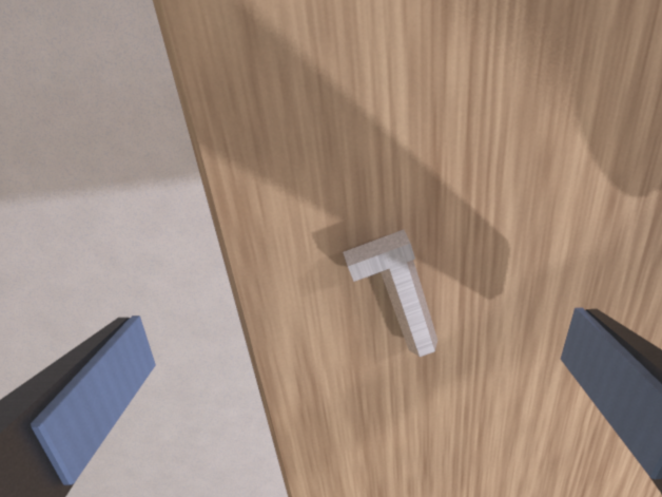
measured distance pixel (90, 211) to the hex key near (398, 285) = 94.4 centimeters
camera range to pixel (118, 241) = 88.2 centimeters
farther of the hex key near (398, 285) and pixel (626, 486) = Pixel (626, 486)
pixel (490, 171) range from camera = 8.6 centimeters
